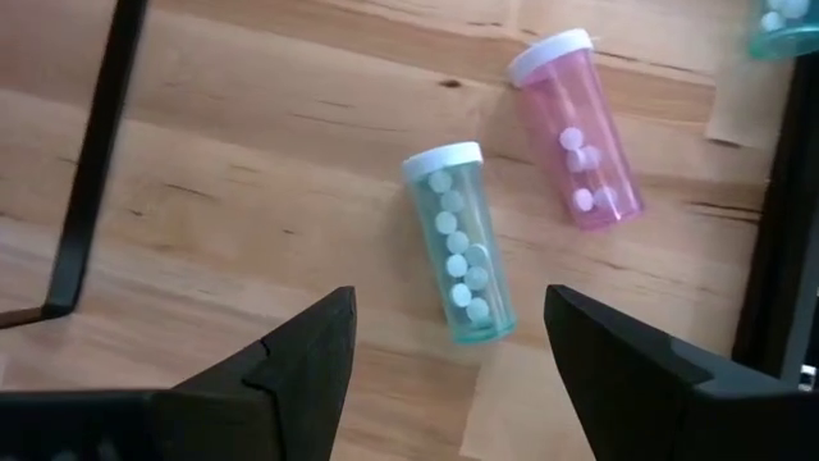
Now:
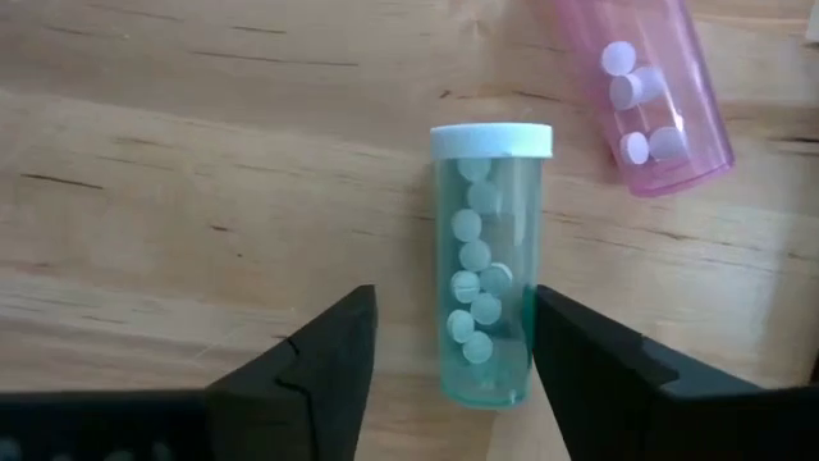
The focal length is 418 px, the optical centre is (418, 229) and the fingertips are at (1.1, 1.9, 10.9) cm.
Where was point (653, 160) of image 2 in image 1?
[596, 209]
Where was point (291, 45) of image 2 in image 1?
[354, 114]
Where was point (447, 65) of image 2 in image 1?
[456, 135]
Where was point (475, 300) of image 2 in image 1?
[466, 274]
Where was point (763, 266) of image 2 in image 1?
[684, 296]
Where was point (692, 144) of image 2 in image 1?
[614, 196]
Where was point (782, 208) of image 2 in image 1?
[694, 253]
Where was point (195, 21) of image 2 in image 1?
[294, 95]
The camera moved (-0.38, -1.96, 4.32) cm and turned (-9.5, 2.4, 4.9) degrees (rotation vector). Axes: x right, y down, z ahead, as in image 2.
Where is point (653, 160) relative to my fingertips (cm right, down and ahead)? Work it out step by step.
In image 1: (596, 209)
Lens distortion: small
Corrected for the turn = (596, 209) rotated by (9.5, -2.4, -4.9) degrees = (574, 125)
Disparity in x = 574 - 653 = -79 px
Pixels from centre = 574 - 418 = 156 px
Depth = (focal length × move right - pixels from centre × move ahead) / disparity = (418 × (-0.38) - 156 × 4.32) / (-79) = (-158.84 - 673.92) / (-79) = -832.76 / (-79) = 10.5 cm
Right of the camera = (x - centre x) × depth / focal length = (653 - 418) × 10.5 / 418 = 5.9 cm
Down from the camera = (y - centre y) × depth / focal length = (160 - 229) × 10.5 / 418 = -1.7 cm
Offset = (right, down, depth) - fingertips = (5.9, -1.7, 10.5) - (1.1, 1.9, 10.9) = (4.8, -3.6, -0.4) cm
Between the fingers? no
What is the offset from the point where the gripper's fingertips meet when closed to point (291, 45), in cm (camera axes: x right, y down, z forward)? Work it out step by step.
In image 1: (354, 114)
Lens distortion: small
Corrected for the turn = (354, 114) rotated by (9.5, -2.4, -4.9) degrees = (318, 41)
Disparity in x = 318 - 291 = 27 px
Pixels from centre = 318 - 418 = -100 px
Depth = (focal length × move right - pixels from centre × move ahead) / disparity = (418 × (-0.38) - (-100) × 4.32) / 27 = (-158.84 - (-432)) / 27 = 273.16 / 27 = 10.1 cm
Right of the camera = (x - centre x) × depth / focal length = (291 - 418) × 10.1 / 418 = -3.1 cm
Down from the camera = (y - centre y) × depth / focal length = (45 - 229) × 10.1 / 418 = -4.4 cm
Offset = (right, down, depth) - fingertips = (-3.1, -4.4, 10.1) - (1.1, 1.9, 10.9) = (-4.2, -6.3, -0.8) cm
Between the fingers? no
